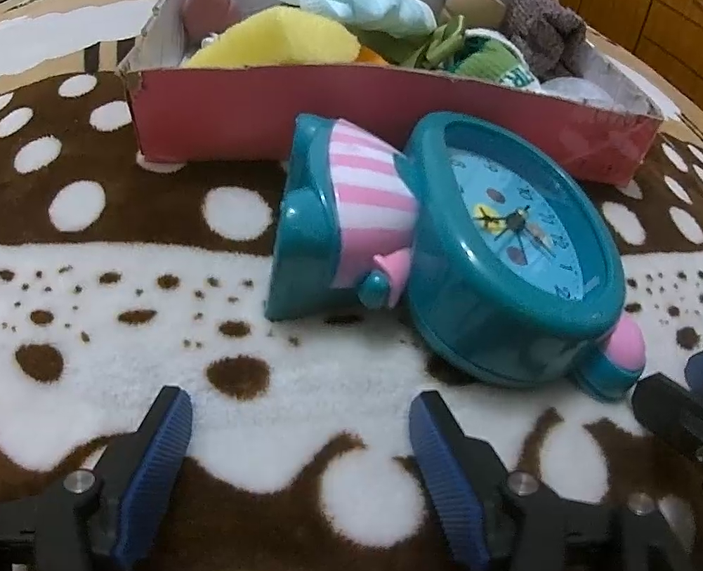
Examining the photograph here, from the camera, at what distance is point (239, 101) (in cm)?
15.3

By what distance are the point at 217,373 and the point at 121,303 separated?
4.1 centimetres

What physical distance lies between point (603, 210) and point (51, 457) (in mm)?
258

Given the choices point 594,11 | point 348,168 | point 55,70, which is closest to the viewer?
point 348,168

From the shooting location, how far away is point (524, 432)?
0.118 m

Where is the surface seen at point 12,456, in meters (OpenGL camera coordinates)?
(-0.092, -0.049, -0.085)

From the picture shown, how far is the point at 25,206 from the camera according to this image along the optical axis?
0.460ft

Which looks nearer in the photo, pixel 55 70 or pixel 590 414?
pixel 590 414

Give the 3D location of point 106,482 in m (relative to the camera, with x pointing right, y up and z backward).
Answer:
(-0.047, -0.039, -0.068)

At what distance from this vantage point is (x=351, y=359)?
0.125 metres

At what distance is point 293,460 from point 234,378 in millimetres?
29

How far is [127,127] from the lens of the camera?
0.183 m

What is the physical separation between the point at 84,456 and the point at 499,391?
121 millimetres

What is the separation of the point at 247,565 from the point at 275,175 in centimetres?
14.7

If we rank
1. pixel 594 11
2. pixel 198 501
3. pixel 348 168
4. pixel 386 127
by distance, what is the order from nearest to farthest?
pixel 198 501 < pixel 348 168 < pixel 386 127 < pixel 594 11

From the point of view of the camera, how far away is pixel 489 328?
0.364 feet

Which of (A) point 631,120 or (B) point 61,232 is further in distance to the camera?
(A) point 631,120

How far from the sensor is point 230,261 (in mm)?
144

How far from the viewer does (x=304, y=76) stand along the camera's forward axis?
0.147 metres

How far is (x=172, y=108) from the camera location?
150 mm

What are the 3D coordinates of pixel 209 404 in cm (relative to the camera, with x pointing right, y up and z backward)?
(-3.8, -3.3, -11.0)

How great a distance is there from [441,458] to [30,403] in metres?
0.114

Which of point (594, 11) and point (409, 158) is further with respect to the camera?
point (594, 11)
